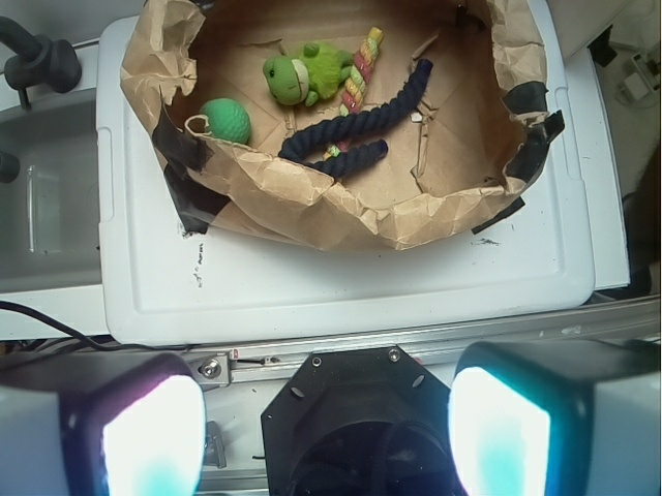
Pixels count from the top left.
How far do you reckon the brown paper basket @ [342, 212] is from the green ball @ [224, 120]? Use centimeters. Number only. 14.7
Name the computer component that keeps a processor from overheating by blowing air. A cooling fan.
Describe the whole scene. An open, crumpled brown paper bag with black patches sits on a white plastic surface, holding a few toys and pieces of rope. A gray sink with a dark faucet is on the left. Two gripper fingers with brightly glowing faces reach in from the bottom corners.
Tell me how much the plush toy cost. I can't tell the plush toy's price from a photo.
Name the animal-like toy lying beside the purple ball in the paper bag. A green plush toy; the ball is green, not purple.
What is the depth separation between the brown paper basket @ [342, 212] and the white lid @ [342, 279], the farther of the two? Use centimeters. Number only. 11.0
